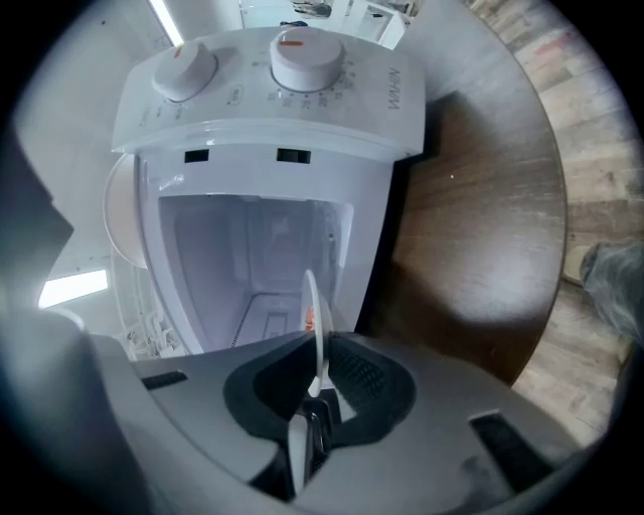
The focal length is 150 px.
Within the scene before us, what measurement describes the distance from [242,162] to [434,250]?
15.1 cm

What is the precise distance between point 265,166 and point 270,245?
1.007ft

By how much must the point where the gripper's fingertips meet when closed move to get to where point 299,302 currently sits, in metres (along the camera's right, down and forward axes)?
(-0.061, 0.084, 0.311)

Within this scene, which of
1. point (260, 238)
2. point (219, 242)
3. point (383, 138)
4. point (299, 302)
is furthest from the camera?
point (299, 302)

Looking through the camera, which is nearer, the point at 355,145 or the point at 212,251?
the point at 355,145

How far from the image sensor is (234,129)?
0.071m

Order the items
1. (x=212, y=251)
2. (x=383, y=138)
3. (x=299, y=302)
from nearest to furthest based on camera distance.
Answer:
(x=383, y=138), (x=212, y=251), (x=299, y=302)

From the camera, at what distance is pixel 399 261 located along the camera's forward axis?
0.424ft

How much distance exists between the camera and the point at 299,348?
0.261ft

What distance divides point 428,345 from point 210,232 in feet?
0.926

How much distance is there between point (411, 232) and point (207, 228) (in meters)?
0.247

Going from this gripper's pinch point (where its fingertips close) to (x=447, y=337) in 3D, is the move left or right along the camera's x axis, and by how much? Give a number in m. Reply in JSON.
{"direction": "right", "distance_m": 0.083}

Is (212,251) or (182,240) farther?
(212,251)

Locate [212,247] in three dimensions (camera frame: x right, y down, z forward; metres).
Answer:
(-0.173, -0.010, 0.207)

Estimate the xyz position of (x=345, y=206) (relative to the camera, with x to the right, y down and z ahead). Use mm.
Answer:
(19, -41, 128)

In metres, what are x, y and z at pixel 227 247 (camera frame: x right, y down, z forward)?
(-0.189, -0.012, 0.272)

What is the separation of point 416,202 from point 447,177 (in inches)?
1.33

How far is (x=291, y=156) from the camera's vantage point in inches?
3.85

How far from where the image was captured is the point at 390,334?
12.9 centimetres

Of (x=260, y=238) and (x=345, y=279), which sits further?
(x=260, y=238)

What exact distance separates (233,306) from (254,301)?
0.096 metres

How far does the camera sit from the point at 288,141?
9.0cm

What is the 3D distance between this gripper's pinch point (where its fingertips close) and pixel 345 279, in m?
0.054

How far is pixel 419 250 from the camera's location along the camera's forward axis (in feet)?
0.349

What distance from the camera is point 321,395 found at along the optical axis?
0.645 feet

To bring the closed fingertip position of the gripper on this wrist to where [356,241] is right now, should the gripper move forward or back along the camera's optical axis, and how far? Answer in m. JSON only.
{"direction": "forward", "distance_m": 0.022}

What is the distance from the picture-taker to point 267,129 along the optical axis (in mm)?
75
